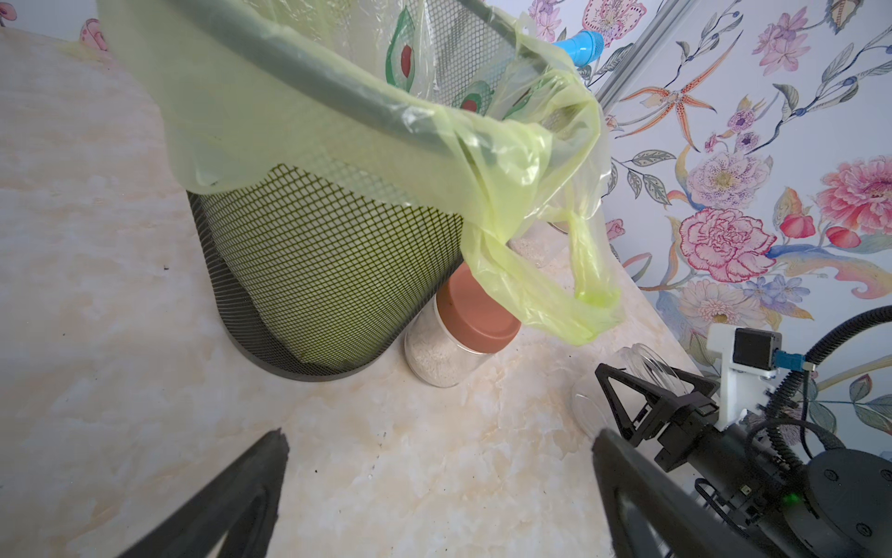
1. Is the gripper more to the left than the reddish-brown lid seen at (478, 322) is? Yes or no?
yes
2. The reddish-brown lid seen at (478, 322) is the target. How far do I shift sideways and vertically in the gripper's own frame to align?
0.032 meters right / 0.069 meters down
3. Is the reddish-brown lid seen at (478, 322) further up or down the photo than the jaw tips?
up
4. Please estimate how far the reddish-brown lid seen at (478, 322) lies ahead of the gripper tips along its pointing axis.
0.158 meters
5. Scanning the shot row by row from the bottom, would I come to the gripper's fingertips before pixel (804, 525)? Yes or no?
no
